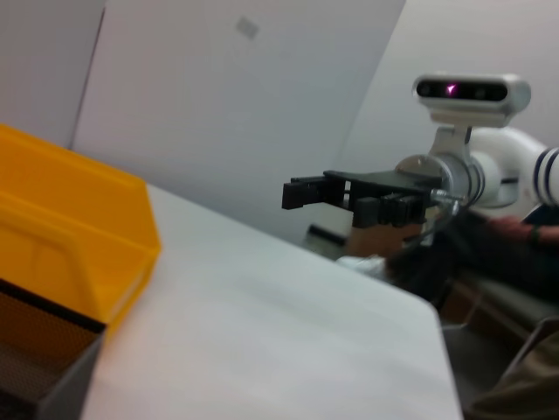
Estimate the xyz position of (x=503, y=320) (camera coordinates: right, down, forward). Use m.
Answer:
(1.047, 0.492, 2.450)

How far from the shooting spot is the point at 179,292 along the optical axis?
572 millimetres

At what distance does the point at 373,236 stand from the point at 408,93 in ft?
2.516

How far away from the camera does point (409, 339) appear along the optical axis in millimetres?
667

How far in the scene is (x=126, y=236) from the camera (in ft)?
1.658

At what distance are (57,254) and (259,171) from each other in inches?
20.11

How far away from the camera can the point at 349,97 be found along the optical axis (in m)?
0.816

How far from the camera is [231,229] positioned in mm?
769

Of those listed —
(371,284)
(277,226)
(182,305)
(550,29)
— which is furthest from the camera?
(550,29)

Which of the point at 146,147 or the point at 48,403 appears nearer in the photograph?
the point at 48,403

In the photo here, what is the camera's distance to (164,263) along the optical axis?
61.6 cm

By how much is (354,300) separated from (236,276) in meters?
0.166

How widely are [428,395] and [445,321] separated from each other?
7.048ft

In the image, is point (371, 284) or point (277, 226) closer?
point (371, 284)

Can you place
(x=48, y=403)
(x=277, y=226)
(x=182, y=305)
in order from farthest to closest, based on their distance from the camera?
(x=277, y=226)
(x=182, y=305)
(x=48, y=403)

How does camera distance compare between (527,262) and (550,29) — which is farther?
(550,29)

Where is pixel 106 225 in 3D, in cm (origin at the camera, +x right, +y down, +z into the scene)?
(-15.7, 1.2, 50.2)

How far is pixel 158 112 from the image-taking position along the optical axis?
0.823m

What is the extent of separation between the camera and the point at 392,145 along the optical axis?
287.3 centimetres

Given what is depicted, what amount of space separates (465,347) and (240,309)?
7.060ft

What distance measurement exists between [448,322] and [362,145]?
100.8 cm

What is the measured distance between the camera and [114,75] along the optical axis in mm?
802

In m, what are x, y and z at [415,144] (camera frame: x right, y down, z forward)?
(0.759, -0.365, 2.866)
